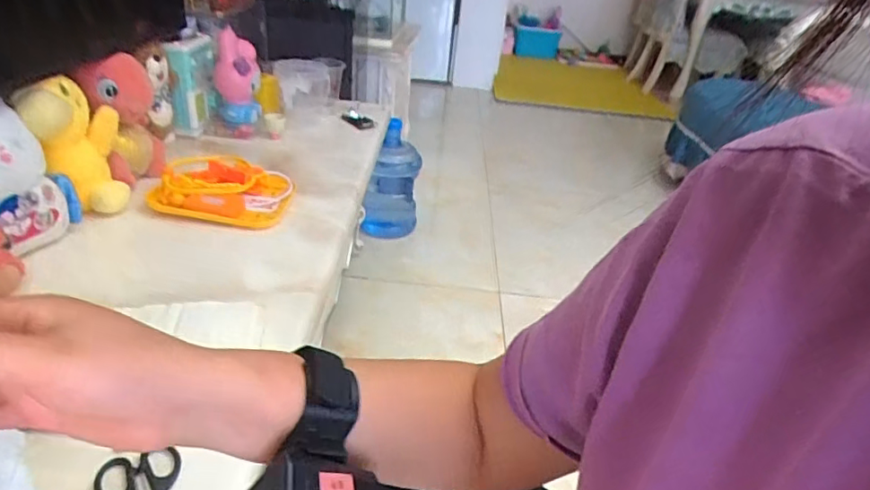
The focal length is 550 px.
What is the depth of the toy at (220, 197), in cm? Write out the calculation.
Edge pixels: (160, 178), (289, 202)
True size ≈ 21.6 cm
Size in the image = √((289 − 160)² + (202 − 178)²) = 131 px
Distance from the camera = focal length × true size ÷ size in the image = 550 × 21.6 ÷ 131 = 90.7 cm
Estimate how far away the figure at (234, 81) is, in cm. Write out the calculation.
Edge pixels: (233, 30), (235, 136)
True size ≈ 21.3 cm
Size in the image = √((235 − 233)² + (136 − 30)²) = 106 px
Distance from the camera = focal length × true size ÷ size in the image = 550 × 21.3 ÷ 106 = 110.5 cm
